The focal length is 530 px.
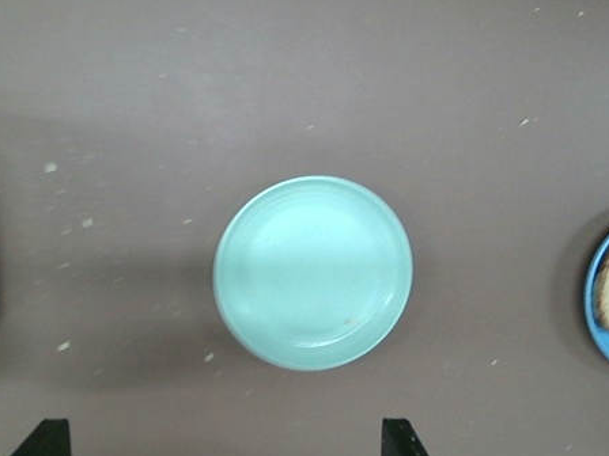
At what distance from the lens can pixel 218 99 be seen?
51.7 cm

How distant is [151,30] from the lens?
19.68 inches

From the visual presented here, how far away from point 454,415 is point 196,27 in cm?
49.4

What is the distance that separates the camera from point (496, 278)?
58.2 cm

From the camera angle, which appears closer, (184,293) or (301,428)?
(184,293)

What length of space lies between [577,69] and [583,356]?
1.019 feet

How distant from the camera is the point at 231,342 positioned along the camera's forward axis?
54.9 centimetres

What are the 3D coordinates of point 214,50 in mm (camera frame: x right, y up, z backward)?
(-89, 174, -511)

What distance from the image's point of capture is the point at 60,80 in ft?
1.62

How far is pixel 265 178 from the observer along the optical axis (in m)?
0.53

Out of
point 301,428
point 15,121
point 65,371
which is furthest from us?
point 301,428

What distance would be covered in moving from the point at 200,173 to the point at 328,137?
0.13m

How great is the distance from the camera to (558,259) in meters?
0.59

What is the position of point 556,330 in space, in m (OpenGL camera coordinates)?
(0.276, -0.113, -0.600)

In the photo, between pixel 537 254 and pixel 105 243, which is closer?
pixel 105 243

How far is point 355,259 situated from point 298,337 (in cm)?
10.0

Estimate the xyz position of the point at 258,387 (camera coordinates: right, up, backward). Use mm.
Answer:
(-49, -171, -559)

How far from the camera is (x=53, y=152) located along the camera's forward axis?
0.50 meters

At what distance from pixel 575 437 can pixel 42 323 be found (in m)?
0.60

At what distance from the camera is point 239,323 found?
533 mm

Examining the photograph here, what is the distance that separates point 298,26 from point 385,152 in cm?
15.3

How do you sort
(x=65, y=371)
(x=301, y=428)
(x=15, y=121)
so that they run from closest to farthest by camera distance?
(x=15, y=121) < (x=65, y=371) < (x=301, y=428)
